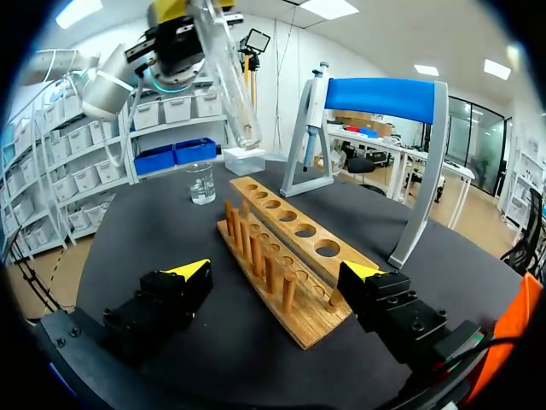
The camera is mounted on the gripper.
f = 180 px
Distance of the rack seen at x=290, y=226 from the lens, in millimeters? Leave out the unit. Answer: 172
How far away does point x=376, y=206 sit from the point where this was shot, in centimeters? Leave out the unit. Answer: 36.8
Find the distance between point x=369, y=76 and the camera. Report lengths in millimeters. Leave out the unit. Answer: 3276
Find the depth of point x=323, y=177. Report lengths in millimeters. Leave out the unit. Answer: 485
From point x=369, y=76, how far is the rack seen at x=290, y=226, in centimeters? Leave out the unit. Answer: 497.6
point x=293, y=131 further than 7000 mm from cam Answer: No
